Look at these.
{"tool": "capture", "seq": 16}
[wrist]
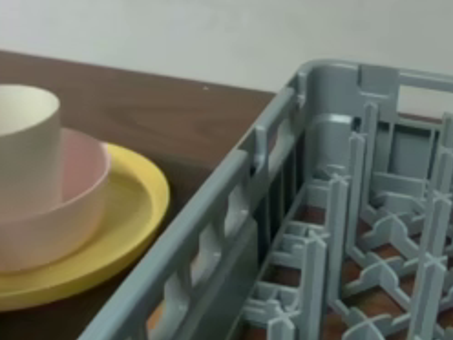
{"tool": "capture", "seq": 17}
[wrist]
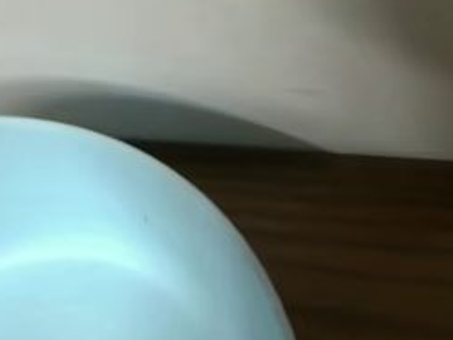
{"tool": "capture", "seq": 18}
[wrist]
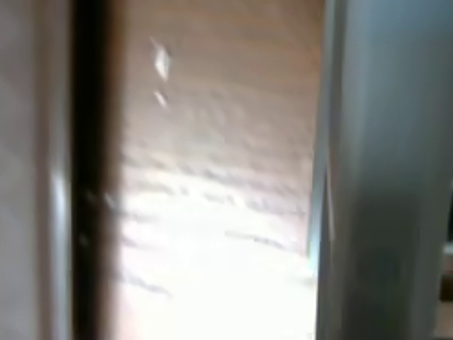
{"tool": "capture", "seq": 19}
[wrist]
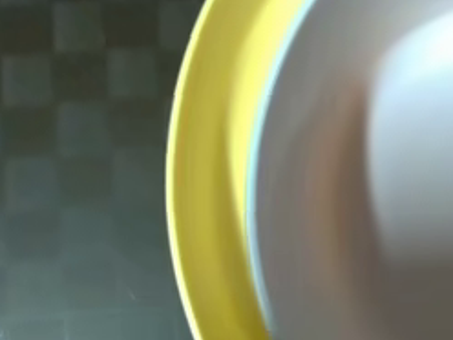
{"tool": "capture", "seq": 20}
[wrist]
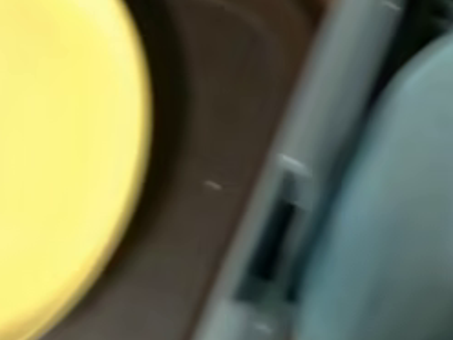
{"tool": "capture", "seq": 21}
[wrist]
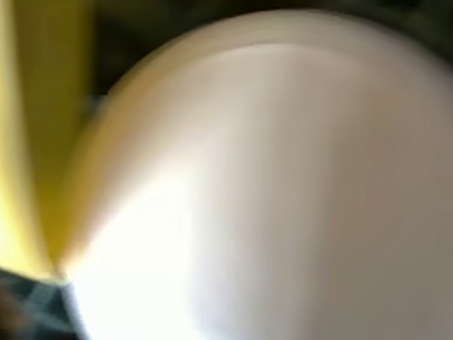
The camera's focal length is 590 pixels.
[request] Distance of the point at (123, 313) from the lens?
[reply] 136 millimeters
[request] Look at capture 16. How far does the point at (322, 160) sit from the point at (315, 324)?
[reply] 186 millimeters
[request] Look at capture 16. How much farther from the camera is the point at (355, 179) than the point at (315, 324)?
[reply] 85 millimeters
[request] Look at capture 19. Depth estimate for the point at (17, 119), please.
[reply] 152 millimeters
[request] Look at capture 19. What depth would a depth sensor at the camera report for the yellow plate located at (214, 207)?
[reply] 126 millimeters
